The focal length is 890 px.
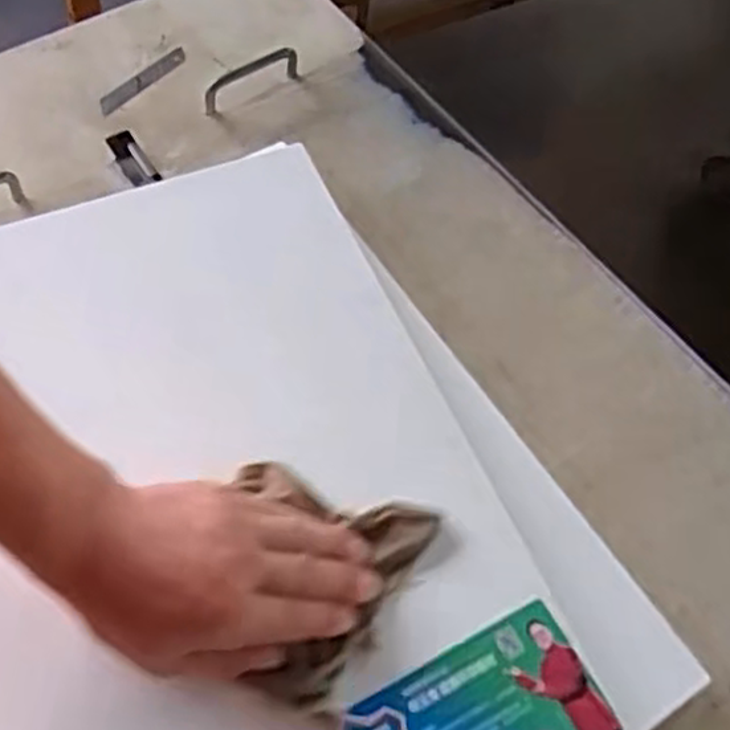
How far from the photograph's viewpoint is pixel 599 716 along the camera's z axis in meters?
0.545

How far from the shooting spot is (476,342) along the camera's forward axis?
0.688 metres

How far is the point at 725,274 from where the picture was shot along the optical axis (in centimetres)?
164.2

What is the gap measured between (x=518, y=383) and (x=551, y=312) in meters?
0.068

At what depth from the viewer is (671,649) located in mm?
585

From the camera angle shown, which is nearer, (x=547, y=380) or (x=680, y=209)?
(x=547, y=380)

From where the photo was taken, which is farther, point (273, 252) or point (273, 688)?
point (273, 252)

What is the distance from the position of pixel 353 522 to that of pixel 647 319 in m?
0.294

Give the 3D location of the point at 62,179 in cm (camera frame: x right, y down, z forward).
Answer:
(-25.1, -15.3, 69.8)

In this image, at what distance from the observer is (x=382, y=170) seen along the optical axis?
0.749m

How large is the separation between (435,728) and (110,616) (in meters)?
0.181

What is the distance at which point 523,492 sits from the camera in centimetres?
62.0

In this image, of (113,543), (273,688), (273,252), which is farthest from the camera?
(273,252)

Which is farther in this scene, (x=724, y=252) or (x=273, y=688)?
(x=724, y=252)

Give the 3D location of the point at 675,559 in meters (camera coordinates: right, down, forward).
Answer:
(0.185, 0.110, 0.629)

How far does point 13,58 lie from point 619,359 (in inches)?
22.70

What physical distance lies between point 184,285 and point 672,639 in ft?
1.231

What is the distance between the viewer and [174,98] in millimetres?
748

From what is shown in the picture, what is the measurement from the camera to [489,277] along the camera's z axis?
716 millimetres

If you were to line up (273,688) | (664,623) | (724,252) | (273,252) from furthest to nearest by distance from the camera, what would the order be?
(724,252), (273,252), (664,623), (273,688)

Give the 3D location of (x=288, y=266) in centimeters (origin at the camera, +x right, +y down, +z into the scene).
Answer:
(-5.9, -7.6, 66.6)

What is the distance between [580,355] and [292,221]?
0.754ft

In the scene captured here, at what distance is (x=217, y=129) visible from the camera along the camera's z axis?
75.0 cm
